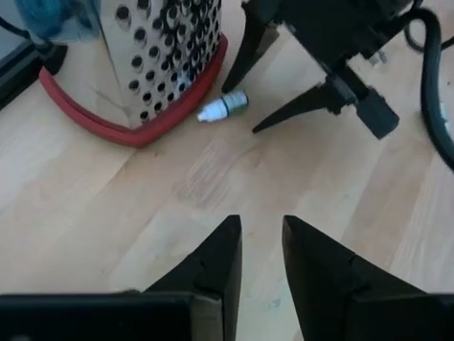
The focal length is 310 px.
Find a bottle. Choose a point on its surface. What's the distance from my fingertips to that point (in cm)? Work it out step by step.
Where the fingertips would meet: pixel (261, 226), depth: about 11.0 cm
Bottle: pixel (222, 105), depth: about 28.3 cm
Forward = object depth - fingertip depth = 28.3 - 11.0 = 17.3 cm
Right of the fingertips: about -1.9 cm
Down from the fingertips: about -7.9 cm
Straight-line distance = sqrt(forward^2 + right^2 + down^2) = sqrt(17.3^2 + (-1.9)^2 + (-7.9)^2) = 19.1 cm
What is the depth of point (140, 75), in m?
0.196
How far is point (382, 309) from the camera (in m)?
0.047
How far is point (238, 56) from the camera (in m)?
0.261
